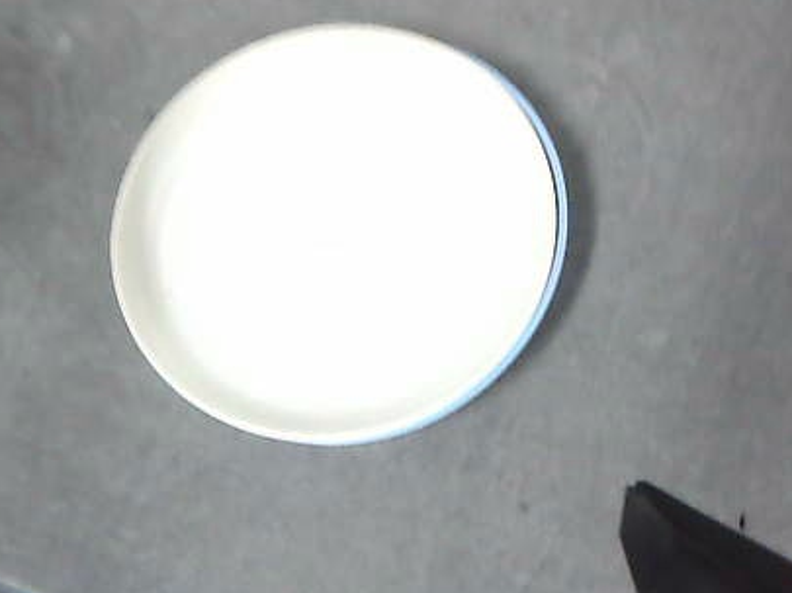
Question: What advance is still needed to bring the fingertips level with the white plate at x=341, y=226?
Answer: About 30.8 centimetres, forward only.

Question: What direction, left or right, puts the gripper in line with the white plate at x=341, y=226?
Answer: Right.

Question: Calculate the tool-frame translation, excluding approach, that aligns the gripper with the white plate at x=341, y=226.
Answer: Move 2.1 centimetres to the right and 4.9 centimetres down.

